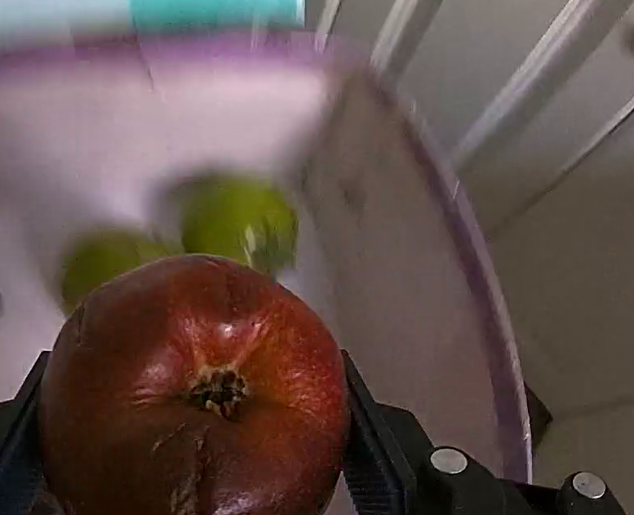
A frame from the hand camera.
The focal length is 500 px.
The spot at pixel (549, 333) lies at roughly 568 mm from the camera.
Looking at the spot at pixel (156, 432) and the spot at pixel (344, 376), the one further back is the spot at pixel (344, 376).
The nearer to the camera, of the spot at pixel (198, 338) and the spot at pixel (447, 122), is the spot at pixel (198, 338).
